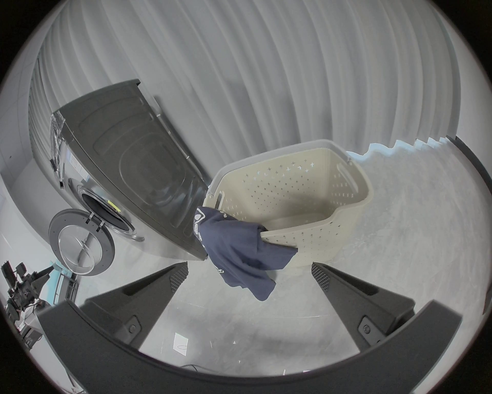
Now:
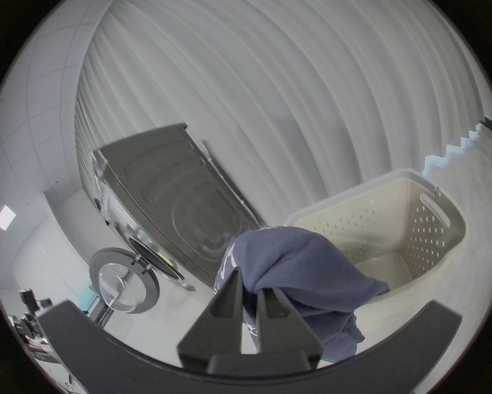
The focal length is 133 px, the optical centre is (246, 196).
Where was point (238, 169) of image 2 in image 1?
[187, 126]
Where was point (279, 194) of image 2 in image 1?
[225, 153]
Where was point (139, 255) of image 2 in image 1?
[92, 213]
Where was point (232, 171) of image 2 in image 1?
[181, 128]
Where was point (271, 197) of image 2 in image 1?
[218, 155]
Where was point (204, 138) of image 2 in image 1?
[157, 95]
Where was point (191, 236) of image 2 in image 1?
[137, 184]
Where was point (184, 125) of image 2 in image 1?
[137, 82]
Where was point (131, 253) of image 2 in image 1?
[85, 211]
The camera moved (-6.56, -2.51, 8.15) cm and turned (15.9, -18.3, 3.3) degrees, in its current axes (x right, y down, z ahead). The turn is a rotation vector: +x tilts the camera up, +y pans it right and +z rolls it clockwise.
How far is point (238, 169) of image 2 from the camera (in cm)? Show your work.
Same point in image 1: (187, 126)
Lens distortion: too large to triangulate
Depth ≈ 73.7 cm
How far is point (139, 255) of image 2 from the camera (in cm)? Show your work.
Same point in image 1: (92, 213)
Lens distortion: too large to triangulate
Depth ≈ 56.4 cm
